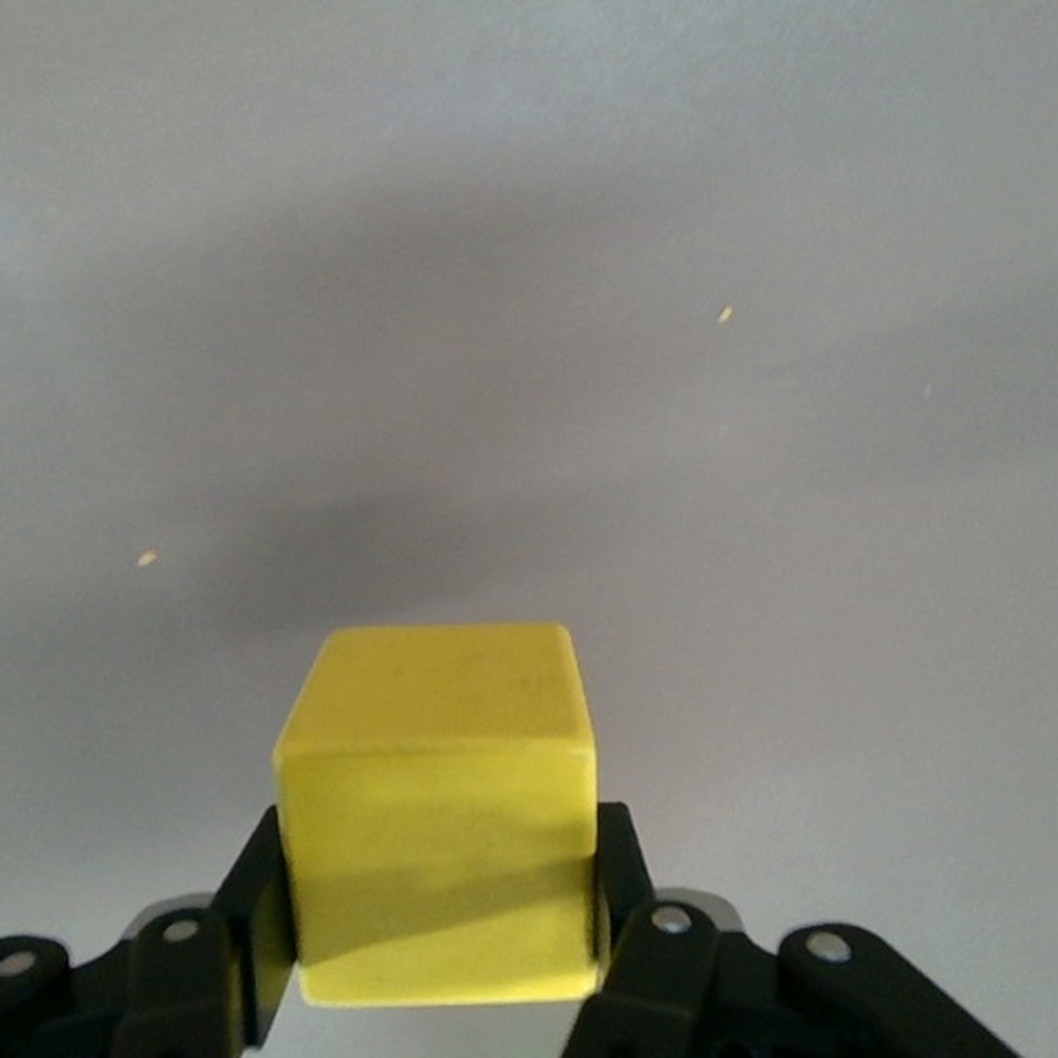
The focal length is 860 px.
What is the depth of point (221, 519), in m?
0.346
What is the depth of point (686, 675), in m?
0.374
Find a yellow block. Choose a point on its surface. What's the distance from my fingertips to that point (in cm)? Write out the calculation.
Where the fingertips would meet: pixel (447, 843), depth ~ 16.4 cm
Yellow block: pixel (437, 748), depth ~ 12.8 cm
Ahead = object depth - fingertip depth = 12.8 - 16.4 = -3.6 cm
Right of the fingertips ~ 0.1 cm
Down from the fingertips ~ -2.7 cm
Straight-line distance = sqrt(ahead**2 + right**2 + down**2) = sqrt((-3.6)**2 + 0.1**2 + (-2.7)**2) = 4.5 cm
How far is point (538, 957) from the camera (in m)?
0.137
